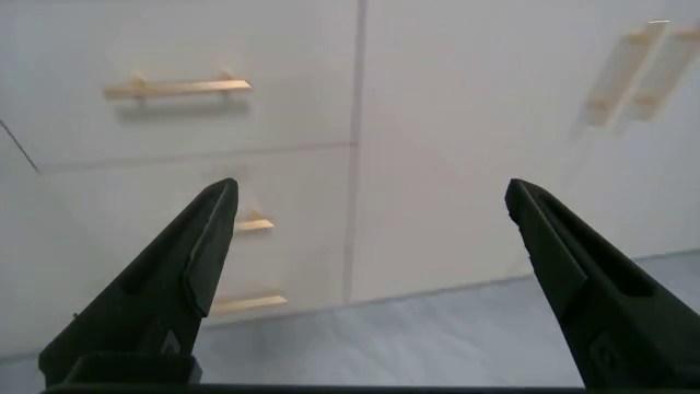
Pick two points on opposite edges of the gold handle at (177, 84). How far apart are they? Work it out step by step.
True size ≈ 15.2 cm
Edges: (104, 89), (246, 81)
Apparent size = √((246 - 104)² + (89 - 81)²) = 142 px
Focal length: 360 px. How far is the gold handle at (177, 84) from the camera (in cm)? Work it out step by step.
Distance = focal length · true size / apparent size = 360 · 15.2 / 142 = 38.5 cm
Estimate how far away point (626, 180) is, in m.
0.722
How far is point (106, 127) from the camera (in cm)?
41.5
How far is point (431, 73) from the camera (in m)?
0.460
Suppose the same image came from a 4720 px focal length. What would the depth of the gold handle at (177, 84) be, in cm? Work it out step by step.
Distance = focal length · true size / apparent size = 4720 · 15.2 / 142 = 505.2 cm
